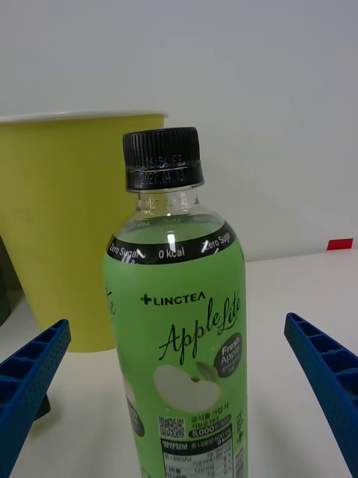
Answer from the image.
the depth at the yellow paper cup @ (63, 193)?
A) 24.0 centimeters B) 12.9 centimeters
A
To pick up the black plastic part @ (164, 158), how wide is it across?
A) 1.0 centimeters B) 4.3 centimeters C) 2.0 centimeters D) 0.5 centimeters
C
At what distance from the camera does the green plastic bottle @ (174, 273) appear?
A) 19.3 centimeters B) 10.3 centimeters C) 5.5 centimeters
B
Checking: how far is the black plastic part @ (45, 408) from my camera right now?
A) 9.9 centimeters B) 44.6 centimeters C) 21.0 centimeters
C
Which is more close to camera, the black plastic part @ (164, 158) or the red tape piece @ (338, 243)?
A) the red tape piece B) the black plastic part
B
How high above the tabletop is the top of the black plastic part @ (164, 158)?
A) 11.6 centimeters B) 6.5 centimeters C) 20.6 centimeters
C
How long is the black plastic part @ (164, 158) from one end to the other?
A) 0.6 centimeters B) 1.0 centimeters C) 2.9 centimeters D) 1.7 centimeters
C
